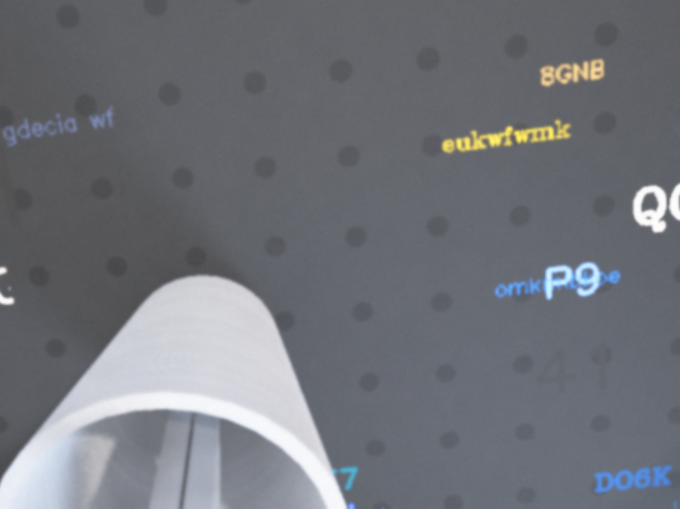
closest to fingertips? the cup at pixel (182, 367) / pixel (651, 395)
the cup at pixel (182, 367)
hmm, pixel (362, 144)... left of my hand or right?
right
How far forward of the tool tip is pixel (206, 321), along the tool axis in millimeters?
26 mm
